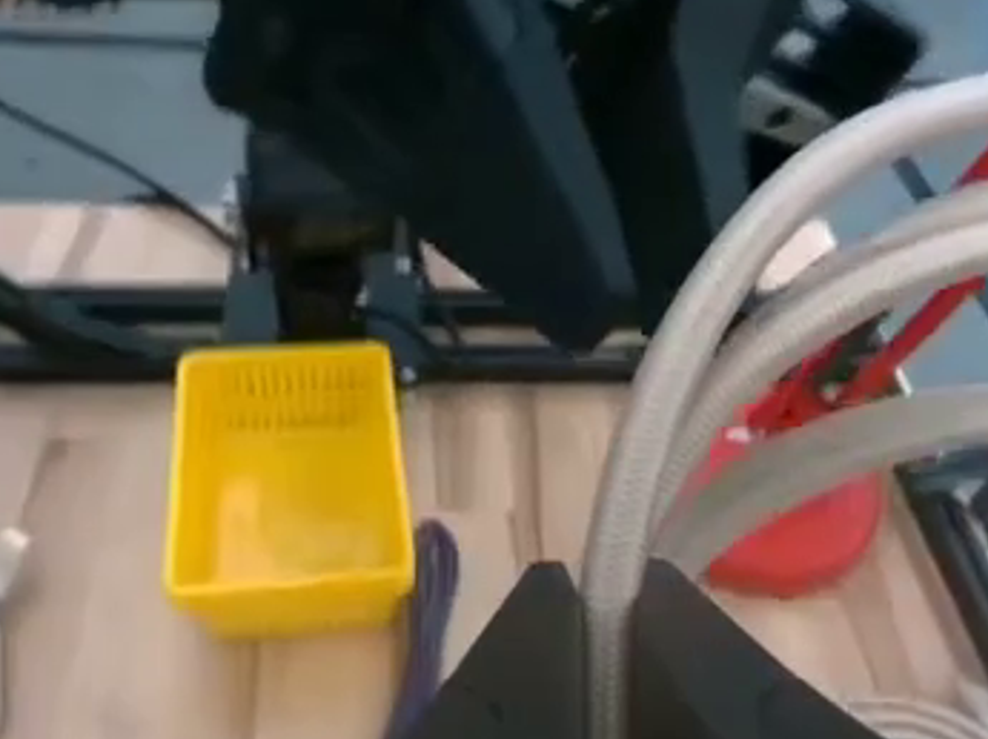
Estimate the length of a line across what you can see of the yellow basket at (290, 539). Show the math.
Physical size ≈ 15.6 cm
Edge pixels: (289, 348), (289, 634)
Size in pixels = 634 - 348 = 286 px
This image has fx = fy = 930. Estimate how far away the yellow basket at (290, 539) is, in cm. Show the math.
Depth = focal length × physical size / size in pixels = 930 × 15.6 / 286 = 50.7 cm
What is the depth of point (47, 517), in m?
0.511
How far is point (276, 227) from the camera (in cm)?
50.7
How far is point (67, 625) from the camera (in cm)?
47.0
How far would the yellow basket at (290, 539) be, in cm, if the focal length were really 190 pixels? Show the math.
Depth = focal length × physical size / size in pixels = 190 × 15.6 / 286 = 10.4 cm
